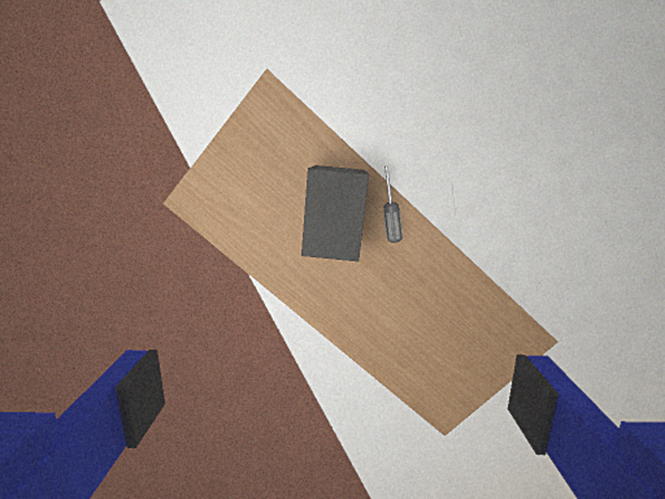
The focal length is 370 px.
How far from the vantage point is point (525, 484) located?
54.7cm

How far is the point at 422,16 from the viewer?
39.6 centimetres

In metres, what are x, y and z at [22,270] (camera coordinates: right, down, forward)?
(-0.985, 0.068, 1.161)

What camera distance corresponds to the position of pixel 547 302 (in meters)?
0.473

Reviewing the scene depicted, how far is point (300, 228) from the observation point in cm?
45.8

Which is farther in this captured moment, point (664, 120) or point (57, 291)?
point (57, 291)

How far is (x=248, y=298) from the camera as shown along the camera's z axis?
1156 millimetres

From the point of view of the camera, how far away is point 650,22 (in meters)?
0.390

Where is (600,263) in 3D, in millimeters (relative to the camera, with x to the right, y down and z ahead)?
(336, 17, 458)

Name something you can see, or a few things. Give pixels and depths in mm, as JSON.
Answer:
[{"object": "screwdriver", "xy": [391, 216], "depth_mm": 431}, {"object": "box", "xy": [334, 212], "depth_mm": 354}]

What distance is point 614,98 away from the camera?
409 millimetres

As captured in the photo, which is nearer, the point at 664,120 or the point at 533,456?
the point at 664,120

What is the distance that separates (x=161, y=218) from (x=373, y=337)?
2.822 ft

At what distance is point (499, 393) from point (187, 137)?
53.1cm

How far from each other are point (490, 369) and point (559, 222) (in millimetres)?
213

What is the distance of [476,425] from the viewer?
0.524 metres

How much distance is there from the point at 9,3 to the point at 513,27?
1.265m

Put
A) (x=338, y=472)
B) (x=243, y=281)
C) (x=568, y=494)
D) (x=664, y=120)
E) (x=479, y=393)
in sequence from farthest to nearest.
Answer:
(x=338, y=472), (x=243, y=281), (x=568, y=494), (x=479, y=393), (x=664, y=120)
